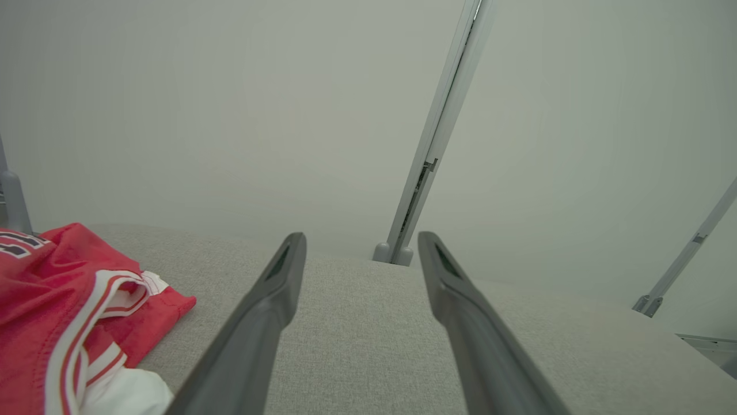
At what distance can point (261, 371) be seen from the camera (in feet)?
0.222

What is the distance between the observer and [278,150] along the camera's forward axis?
0.677 meters

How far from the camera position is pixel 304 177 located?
711 millimetres

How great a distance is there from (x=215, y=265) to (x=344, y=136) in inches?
17.33

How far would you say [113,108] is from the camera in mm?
599

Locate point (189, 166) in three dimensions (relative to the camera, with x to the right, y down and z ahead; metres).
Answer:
(-0.432, -0.129, 0.670)

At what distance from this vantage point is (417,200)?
770 mm

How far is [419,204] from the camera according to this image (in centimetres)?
77.2

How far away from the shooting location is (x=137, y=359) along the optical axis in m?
0.210

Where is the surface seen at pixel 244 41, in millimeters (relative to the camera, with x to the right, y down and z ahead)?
(-260, -373, 578)

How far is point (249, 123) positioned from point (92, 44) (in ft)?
1.117

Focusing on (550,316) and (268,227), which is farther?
(268,227)

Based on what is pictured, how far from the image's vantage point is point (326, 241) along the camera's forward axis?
0.793m

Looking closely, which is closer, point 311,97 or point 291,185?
point 311,97

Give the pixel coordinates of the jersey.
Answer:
(64,300)

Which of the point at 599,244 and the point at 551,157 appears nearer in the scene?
the point at 551,157

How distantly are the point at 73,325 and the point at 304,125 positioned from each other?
0.583 metres

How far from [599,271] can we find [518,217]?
406 millimetres
